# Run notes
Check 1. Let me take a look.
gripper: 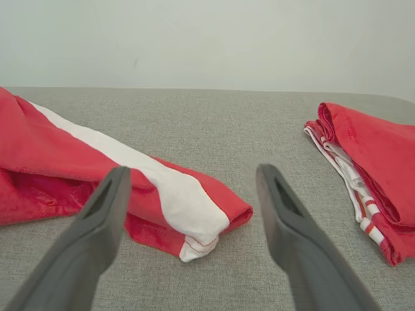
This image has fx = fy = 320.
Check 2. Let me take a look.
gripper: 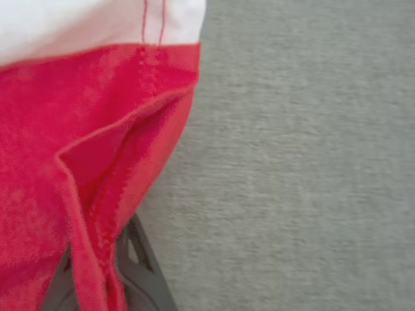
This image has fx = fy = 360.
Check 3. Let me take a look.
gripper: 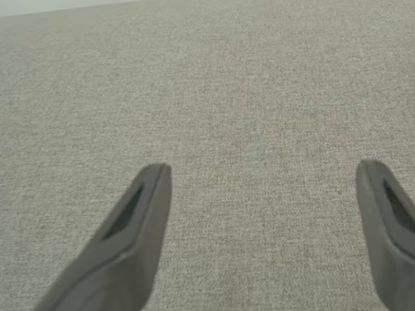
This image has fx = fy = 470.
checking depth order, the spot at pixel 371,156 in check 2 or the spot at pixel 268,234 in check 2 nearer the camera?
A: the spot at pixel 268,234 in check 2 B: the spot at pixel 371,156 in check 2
A
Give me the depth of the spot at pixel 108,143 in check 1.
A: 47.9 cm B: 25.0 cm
B
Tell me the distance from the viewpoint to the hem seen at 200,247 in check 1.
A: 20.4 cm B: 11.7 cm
A
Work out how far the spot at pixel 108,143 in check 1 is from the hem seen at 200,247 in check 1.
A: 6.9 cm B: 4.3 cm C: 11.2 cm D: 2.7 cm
C
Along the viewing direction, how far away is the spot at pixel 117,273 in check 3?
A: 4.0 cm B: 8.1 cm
B
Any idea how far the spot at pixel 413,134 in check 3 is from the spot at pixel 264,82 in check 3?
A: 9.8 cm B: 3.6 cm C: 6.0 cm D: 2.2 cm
A
